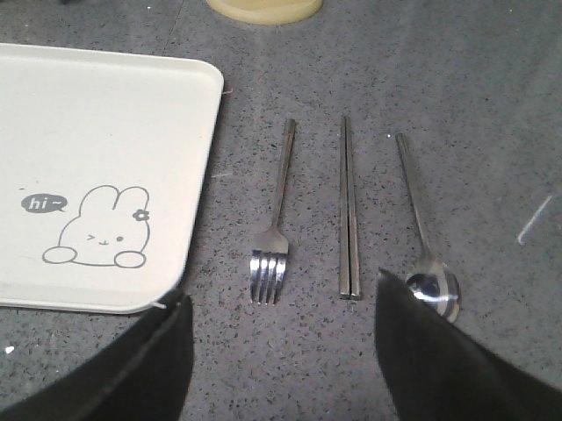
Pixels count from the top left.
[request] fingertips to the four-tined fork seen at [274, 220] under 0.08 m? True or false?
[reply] false
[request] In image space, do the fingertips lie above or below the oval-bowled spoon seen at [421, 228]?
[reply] below
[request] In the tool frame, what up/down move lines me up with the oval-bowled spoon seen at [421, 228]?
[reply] 6.2 cm down
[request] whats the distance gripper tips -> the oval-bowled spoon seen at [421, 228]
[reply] approximately 23.1 cm
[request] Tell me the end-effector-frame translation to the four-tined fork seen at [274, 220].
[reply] 0.7 cm left, then 5.6 cm down, then 19.8 cm forward
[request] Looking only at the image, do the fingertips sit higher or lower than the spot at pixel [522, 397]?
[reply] higher
